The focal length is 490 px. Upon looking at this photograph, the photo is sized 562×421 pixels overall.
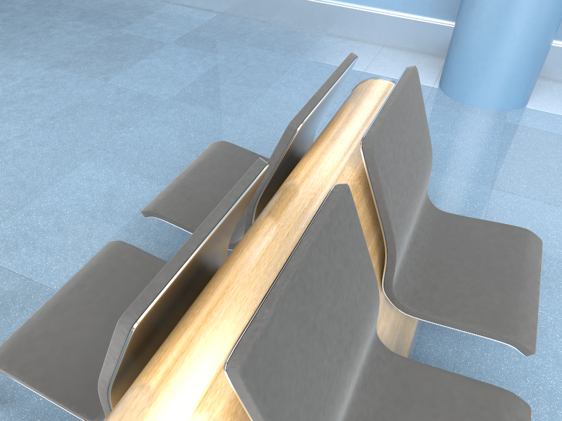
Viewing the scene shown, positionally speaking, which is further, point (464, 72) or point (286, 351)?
point (464, 72)

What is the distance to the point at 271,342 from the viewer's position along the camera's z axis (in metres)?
0.76

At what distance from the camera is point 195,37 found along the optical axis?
12.6ft

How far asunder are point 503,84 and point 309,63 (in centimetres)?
132

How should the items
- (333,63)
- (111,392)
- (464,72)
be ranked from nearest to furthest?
(111,392) → (464,72) → (333,63)

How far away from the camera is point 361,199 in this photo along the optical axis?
1.27m

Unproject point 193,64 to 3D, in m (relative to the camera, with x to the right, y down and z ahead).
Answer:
(-0.62, -1.04, 3.47)

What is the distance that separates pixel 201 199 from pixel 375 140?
769 mm

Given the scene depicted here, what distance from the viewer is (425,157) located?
154 centimetres

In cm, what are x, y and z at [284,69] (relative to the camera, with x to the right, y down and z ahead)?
(2, -100, 346)

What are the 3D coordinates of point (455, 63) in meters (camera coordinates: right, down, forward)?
(1.11, -0.94, 3.10)

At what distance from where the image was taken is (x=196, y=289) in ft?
4.02

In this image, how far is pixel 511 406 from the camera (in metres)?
1.17

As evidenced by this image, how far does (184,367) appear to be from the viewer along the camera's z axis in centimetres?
80

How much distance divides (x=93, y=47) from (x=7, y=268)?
221cm

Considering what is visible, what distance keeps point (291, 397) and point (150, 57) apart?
3.21 metres

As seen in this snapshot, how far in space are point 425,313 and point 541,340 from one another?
2.32ft

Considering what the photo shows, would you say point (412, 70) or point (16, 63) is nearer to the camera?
point (412, 70)

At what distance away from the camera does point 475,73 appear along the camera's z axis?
9.86ft

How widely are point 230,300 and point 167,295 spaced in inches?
4.7

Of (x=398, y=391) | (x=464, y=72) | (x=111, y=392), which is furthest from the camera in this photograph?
(x=464, y=72)

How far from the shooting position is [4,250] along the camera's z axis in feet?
6.74

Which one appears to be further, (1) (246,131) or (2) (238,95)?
(2) (238,95)
